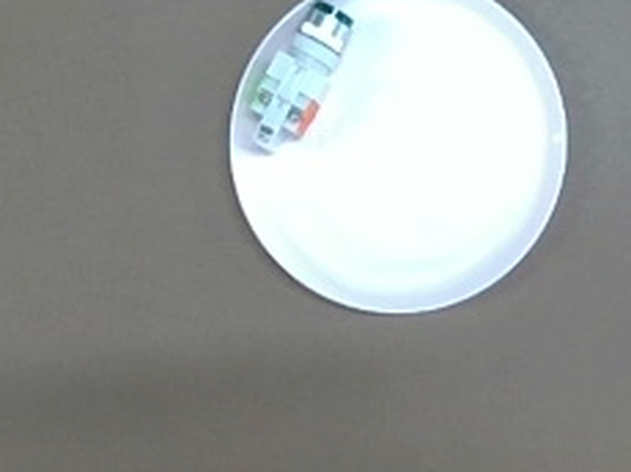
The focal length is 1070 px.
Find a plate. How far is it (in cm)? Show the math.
Pixel: (415, 190)
Endpoints: (231, 142), (566, 142)
Span in the image = 566 - 231 = 335 px
Actual span ~ 18.4 cm
Distance = focal length * actual span / span in the image = 1070 * 18.4 / 335 = 58.8 cm
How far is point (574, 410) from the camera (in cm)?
61.4
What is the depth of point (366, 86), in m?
0.590
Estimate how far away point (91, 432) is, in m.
0.624
